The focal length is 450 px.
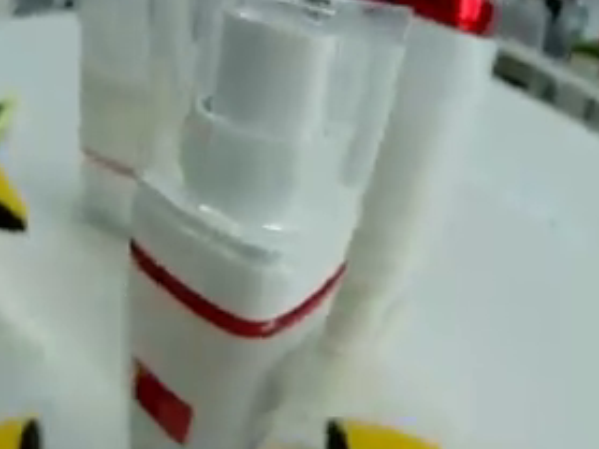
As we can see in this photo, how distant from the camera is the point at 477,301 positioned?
228 millimetres

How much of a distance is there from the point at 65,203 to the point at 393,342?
17.2 centimetres

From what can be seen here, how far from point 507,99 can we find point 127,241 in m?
0.71

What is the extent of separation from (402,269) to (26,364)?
0.416ft

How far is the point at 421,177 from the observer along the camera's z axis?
0.11 meters

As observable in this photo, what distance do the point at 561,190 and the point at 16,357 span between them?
0.47 meters

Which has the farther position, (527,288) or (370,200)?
(527,288)

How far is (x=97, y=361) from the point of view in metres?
0.14

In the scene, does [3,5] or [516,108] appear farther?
[3,5]

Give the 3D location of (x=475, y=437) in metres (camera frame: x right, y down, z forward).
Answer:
(0.074, 0.081, 0.157)

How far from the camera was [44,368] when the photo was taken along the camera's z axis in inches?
5.24

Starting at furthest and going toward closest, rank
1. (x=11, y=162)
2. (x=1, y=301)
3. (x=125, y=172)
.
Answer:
(x=11, y=162)
(x=125, y=172)
(x=1, y=301)

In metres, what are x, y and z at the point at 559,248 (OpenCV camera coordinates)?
(0.200, 0.017, 0.306)

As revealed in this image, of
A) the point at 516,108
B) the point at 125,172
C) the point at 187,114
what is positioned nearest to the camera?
the point at 187,114

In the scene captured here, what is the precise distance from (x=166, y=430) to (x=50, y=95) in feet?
1.08

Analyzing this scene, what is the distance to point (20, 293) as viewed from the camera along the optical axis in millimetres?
155

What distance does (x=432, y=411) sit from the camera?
163 millimetres

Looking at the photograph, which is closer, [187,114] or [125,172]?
[187,114]

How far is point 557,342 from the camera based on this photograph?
8.51 inches

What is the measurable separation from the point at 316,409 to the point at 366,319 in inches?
1.67

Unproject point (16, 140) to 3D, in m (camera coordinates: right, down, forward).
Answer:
(-0.178, -0.055, 0.248)

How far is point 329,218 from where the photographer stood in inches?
2.51

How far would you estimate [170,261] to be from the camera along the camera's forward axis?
5.9 cm
